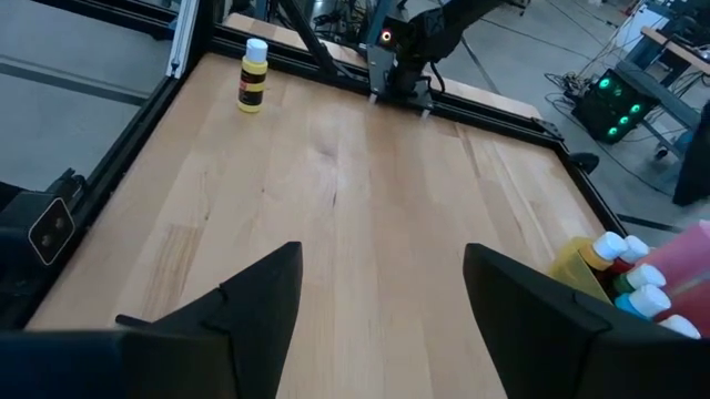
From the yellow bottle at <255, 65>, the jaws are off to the right as seen in the photo.
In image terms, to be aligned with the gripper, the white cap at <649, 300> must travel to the left.
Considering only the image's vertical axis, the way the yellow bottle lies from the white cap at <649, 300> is up.
